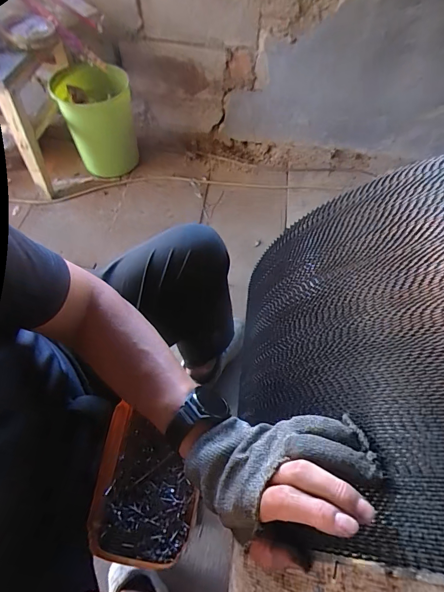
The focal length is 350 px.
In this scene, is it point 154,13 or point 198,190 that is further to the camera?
point 198,190

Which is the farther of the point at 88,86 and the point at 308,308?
the point at 88,86

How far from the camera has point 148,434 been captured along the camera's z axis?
47.4cm

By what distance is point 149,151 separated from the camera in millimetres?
1310

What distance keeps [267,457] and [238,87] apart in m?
1.30

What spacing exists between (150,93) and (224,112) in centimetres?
28.1

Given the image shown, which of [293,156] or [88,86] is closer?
[88,86]

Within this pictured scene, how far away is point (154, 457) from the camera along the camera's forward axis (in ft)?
1.53

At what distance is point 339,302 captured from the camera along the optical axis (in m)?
0.37

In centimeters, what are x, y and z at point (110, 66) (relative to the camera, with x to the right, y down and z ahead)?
(-33.3, -68.3, 105.5)

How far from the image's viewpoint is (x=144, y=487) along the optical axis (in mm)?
455

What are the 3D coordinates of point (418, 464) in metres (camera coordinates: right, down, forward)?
(0.148, 0.126, 0.265)

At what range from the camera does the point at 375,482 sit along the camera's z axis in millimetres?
274

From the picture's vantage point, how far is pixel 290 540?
0.974 feet

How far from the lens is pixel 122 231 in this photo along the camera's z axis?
118.7 centimetres

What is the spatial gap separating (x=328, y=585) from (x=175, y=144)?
1.36 metres

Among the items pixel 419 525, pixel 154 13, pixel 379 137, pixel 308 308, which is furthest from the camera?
pixel 379 137

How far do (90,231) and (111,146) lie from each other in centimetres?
30.1

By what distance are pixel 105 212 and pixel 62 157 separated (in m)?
0.35

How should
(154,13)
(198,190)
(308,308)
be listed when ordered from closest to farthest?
(308,308) < (154,13) < (198,190)

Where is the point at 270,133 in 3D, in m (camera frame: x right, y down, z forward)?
(0.188, -0.629, 1.372)

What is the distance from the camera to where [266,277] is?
0.51 m

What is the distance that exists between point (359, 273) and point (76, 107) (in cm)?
104.5
